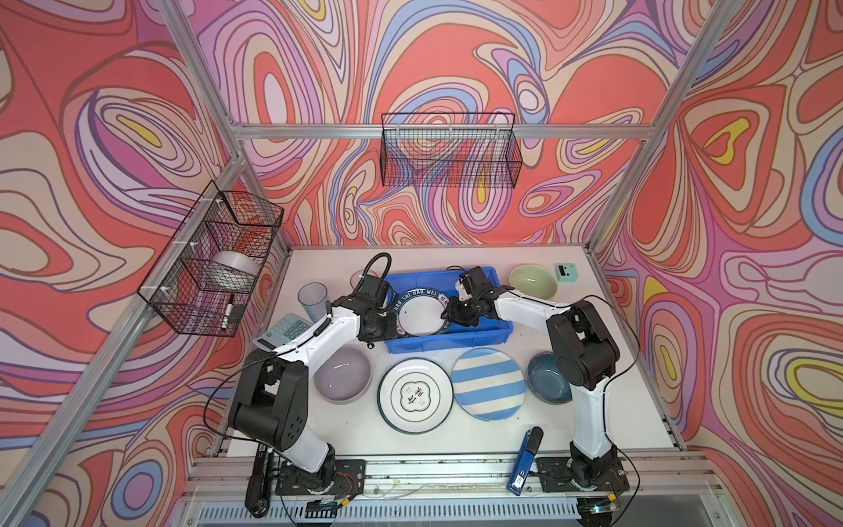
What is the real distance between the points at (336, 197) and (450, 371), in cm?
69.4
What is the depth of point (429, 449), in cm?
79.2
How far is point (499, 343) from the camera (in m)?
0.97
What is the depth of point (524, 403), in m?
0.85
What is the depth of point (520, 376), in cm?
89.8
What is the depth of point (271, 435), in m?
0.44
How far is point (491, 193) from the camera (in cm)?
112.3
